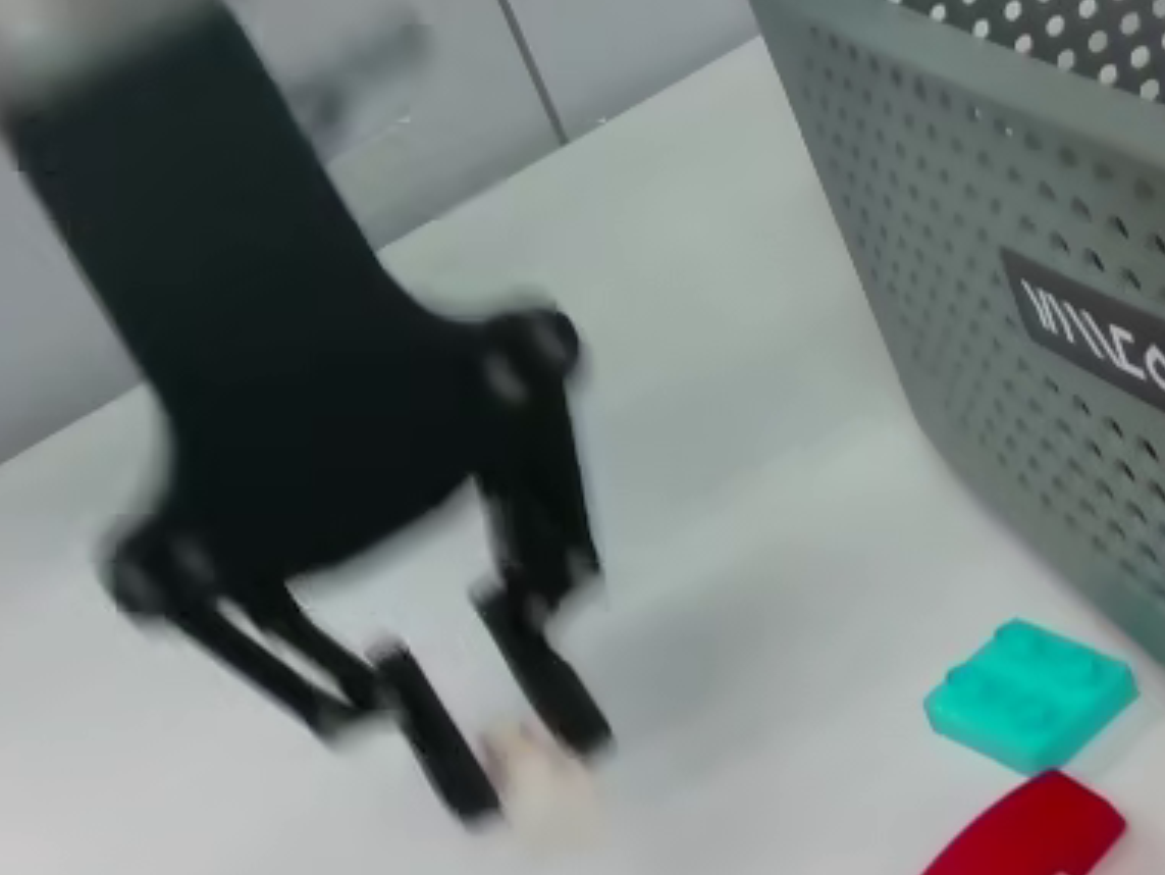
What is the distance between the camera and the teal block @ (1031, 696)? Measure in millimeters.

about 393 mm

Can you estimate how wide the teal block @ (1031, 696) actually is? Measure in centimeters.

about 3.2 cm

